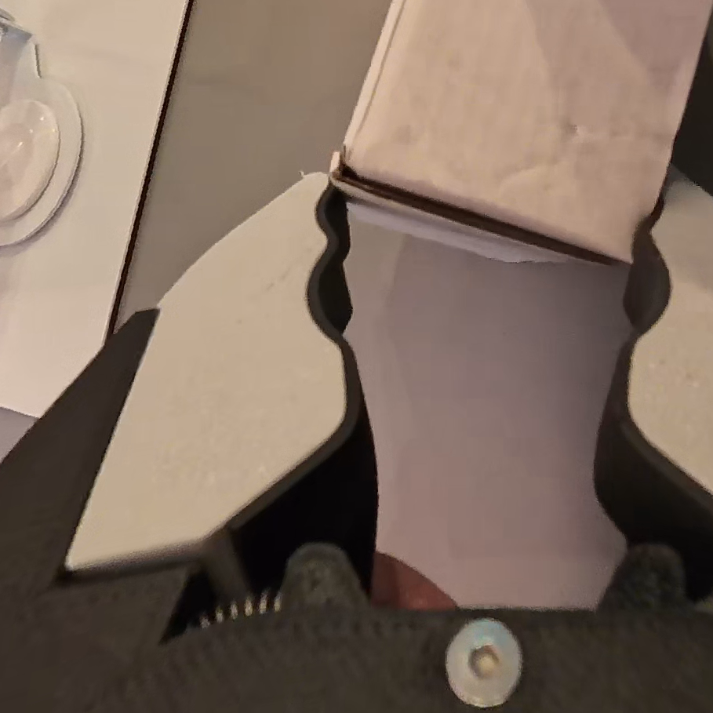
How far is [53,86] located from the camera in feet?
1.09

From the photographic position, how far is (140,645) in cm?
6.5

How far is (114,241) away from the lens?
30.6 cm

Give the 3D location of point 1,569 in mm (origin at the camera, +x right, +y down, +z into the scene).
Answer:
(-31, 18, 73)

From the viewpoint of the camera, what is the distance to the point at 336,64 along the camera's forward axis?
24.7 centimetres

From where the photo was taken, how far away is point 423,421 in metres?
0.22

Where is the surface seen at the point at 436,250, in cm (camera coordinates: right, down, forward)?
(2.9, -3.9, 21.9)

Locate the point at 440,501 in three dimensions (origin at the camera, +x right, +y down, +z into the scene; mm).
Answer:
(30, 44, 218)

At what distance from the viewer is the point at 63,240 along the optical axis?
1.066 feet

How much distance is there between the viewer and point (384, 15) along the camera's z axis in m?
0.23

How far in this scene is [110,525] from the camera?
0.07 meters

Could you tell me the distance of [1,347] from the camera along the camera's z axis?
0.34m
